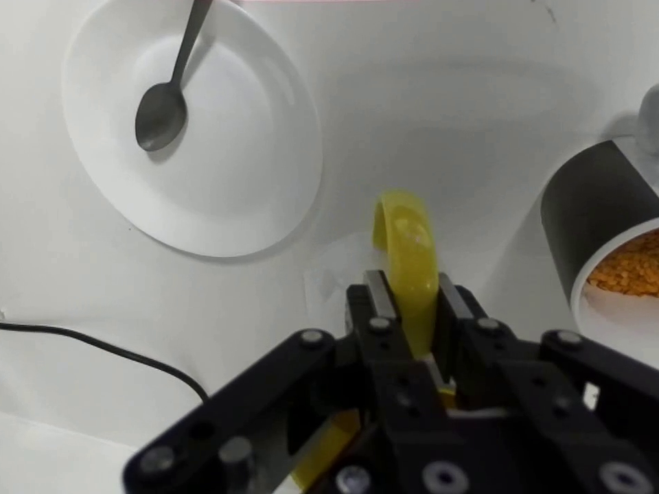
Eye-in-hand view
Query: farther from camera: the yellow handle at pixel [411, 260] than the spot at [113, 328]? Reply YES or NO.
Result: NO.
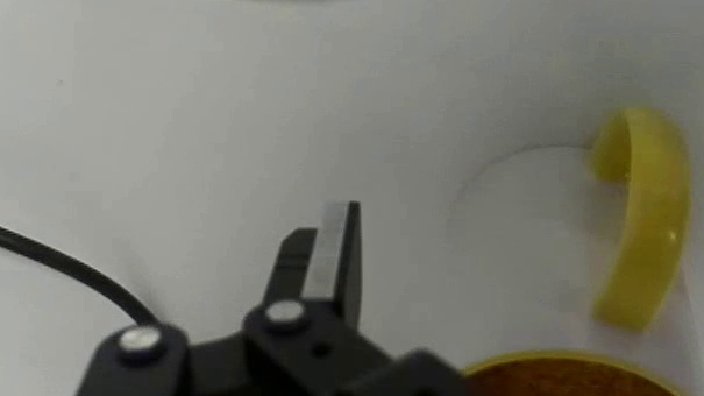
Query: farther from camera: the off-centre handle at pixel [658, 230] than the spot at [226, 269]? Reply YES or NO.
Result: NO.
